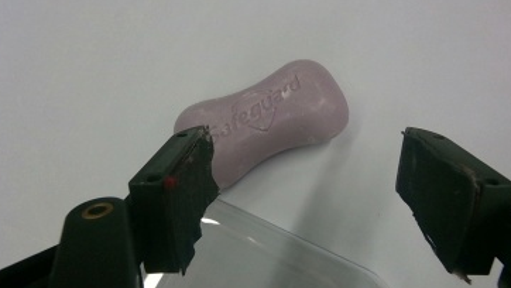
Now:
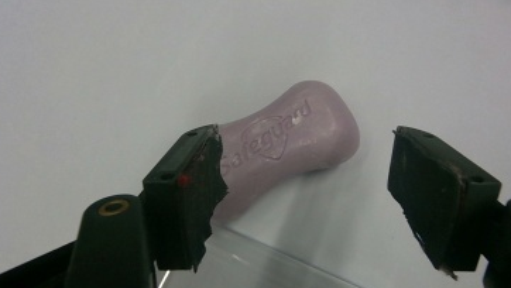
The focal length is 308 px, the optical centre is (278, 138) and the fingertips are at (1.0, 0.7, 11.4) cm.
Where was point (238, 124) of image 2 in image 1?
[229, 97]
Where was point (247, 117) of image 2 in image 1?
[238, 92]
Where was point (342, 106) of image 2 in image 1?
[331, 82]
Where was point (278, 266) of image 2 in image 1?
[276, 241]
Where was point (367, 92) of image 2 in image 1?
[360, 74]
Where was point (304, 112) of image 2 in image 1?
[293, 86]
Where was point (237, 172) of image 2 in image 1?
[226, 142]
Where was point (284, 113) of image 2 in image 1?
[274, 87]
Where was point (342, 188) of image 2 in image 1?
[331, 164]
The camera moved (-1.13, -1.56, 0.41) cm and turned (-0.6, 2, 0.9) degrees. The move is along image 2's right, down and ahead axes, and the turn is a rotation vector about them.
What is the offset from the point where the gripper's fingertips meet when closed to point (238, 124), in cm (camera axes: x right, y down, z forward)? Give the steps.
In image 1: (229, 97)
Lens distortion: small
Corrected for the turn = (229, 97) rotated by (0.6, -2, -0.9) degrees = (217, 94)
Disparity in y = 94 - 124 = -30 px
Pixels from centre = 94 - 138 = -44 px
Depth = (focal length * move down - pixels from centre * move ahead) / disparity = (308 * (-1.56) - (-44) * 0.41) / (-30) = (-480.48 - (-18.04)) / (-30) = -462.44 / (-30) = 15.4 cm
Right of the camera = (x - centre x) * depth / focal length = (238 - 278) * 15.4 / 308 = -2.0 cm
Down from the camera = (y - centre y) * depth / focal length = (124 - 138) * 15.4 / 308 = -0.7 cm
Offset = (right, down, depth) - fingertips = (-2.0, -0.7, 15.4) - (1.0, 0.7, 11.4) = (-3.0, -1.4, 4.0) cm
Would the fingertips close on that exact spot? no
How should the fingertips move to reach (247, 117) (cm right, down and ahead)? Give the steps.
In image 1: (238, 92)
Lens distortion: small
Corrected for the turn = (238, 92) rotated by (0.6, -2, -0.9) degrees = (226, 89)
Disparity in y = 89 - 117 = -28 px
Pixels from centre = 89 - 138 = -49 px
Depth = (focal length * move down - pixels from centre * move ahead) / disparity = (308 * (-1.56) - (-49) * 0.41) / (-28) = (-480.48 - (-20.09)) / (-28) = -460.39 / (-28) = 16.4 cm
Right of the camera = (x - centre x) * depth / focal length = (247 - 278) * 16.4 / 308 = -1.7 cm
Down from the camera = (y - centre y) * depth / focal length = (117 - 138) * 16.4 / 308 = -1.1 cm
Offset = (right, down, depth) - fingertips = (-1.7, -1.1, 16.4) - (1.0, 0.7, 11.4) = (-2.7, -1.8, 5.0) cm
Would the fingertips close on that exact spot? no
